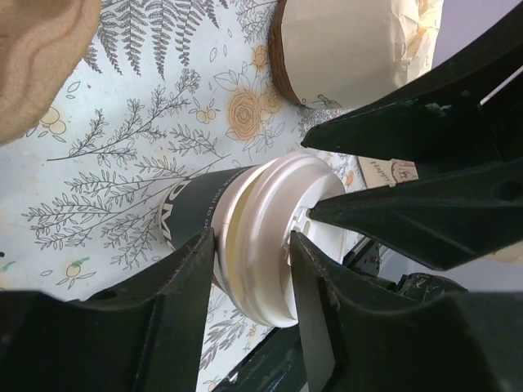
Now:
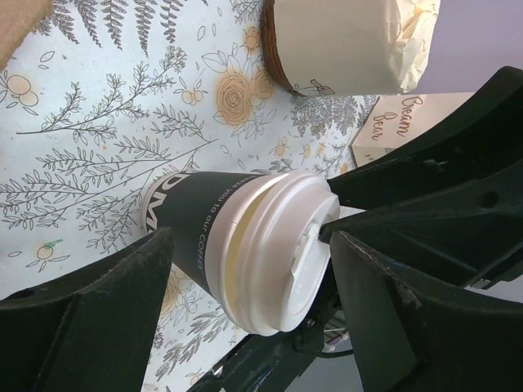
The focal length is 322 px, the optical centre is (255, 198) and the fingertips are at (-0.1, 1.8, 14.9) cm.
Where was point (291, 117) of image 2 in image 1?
[298, 129]
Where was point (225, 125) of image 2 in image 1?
[237, 140]
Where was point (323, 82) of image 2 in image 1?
[330, 96]
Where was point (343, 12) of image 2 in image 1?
[349, 32]
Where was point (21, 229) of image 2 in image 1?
[52, 249]
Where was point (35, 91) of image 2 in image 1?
[63, 119]
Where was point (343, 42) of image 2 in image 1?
[349, 59]
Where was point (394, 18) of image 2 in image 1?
[398, 38]
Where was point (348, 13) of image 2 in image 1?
[354, 33]
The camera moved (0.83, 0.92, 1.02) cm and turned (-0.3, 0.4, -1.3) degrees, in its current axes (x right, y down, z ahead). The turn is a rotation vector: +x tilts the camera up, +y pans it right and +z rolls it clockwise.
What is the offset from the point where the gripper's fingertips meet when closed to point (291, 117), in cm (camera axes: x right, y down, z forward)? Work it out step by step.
Same point in image 1: (298, 129)
Lens distortion: small
With the camera's turn undone = (298, 129) rotated by (0.3, -0.4, 1.3) degrees = (297, 128)
Parallax in y = 128 - 117 = 11 px
Pixels from centre = 128 - 198 = -70 px
Depth = (focal length * move down - pixels from centre * move ahead) / parallax = (322 * 0.92 - (-70) * 1.02) / 11 = (296.24 - (-71.4)) / 11 = 367.64 / 11 = 33.4 cm
Right of the camera = (x - centre x) * depth / focal length = (291 - 255) * 33.4 / 322 = 3.7 cm
Down from the camera = (y - centre y) * depth / focal length = (117 - 198) * 33.4 / 322 = -8.4 cm
From the fingertips = (right, down, depth) - fingertips = (3.7, -8.4, 33.4) - (-0.1, 1.8, 14.9) = (3.8, -10.2, 18.5) cm
Between the fingers? no
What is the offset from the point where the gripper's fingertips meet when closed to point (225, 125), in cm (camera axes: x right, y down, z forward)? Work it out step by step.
Same point in image 1: (237, 140)
Lens distortion: small
With the camera's turn undone = (237, 140) rotated by (0.3, -0.4, 1.3) degrees = (236, 138)
Parallax in y = 138 - 125 = 13 px
Pixels from centre = 138 - 198 = -60 px
Depth = (focal length * move down - pixels from centre * move ahead) / parallax = (322 * 0.92 - (-60) * 1.02) / 13 = (296.24 - (-61.2)) / 13 = 357.44 / 13 = 27.5 cm
Right of the camera = (x - centre x) * depth / focal length = (225 - 255) * 27.5 / 322 = -2.6 cm
Down from the camera = (y - centre y) * depth / focal length = (125 - 198) * 27.5 / 322 = -6.2 cm
From the fingertips = (right, down, depth) - fingertips = (-2.6, -6.2, 27.5) - (-0.1, 1.8, 14.9) = (-2.5, -8.0, 12.6) cm
Between the fingers? no
